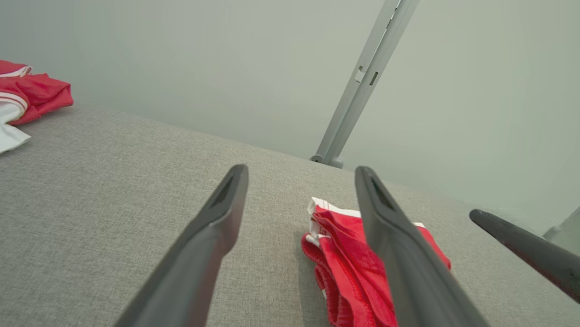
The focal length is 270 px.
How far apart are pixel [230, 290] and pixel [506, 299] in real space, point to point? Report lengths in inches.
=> Approximately 12.9 inches.
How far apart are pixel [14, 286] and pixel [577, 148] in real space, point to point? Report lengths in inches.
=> Approximately 51.1 inches.
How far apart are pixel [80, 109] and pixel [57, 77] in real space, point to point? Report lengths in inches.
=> Approximately 15.3 inches.
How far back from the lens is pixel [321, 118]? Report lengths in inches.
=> Somewhere near 28.1 inches.
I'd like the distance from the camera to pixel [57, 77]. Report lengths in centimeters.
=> Somewhere near 60.2 centimeters.
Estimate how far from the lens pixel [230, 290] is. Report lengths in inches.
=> The camera is 8.1 inches from pixel [230, 290].
